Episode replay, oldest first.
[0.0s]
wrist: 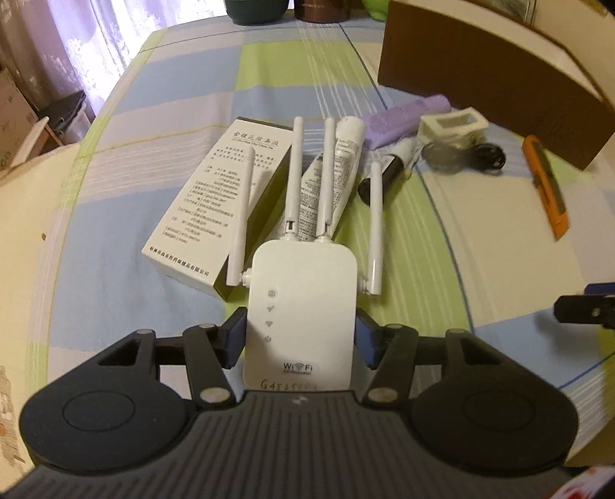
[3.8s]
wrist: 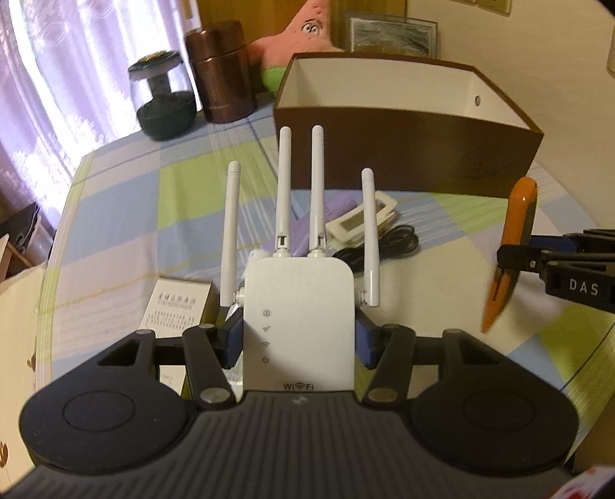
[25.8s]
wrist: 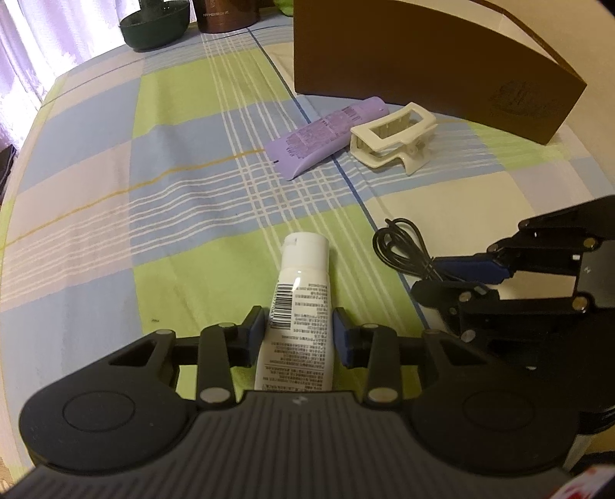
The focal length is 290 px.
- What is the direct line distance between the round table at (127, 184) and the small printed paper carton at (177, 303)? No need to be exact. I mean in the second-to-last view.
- I'd say 29 centimeters.
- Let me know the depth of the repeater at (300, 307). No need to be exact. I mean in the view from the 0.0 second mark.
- Roughly 13 centimeters.
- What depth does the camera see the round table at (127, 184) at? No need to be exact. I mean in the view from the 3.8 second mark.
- Looks like 41 centimeters.
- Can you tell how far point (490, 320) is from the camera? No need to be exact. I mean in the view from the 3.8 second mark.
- 22 centimeters, roughly.
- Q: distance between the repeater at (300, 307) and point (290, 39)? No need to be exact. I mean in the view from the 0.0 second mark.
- Close to 43 centimeters.
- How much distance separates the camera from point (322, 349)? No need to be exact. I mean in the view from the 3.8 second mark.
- Somewhere near 13 centimeters.
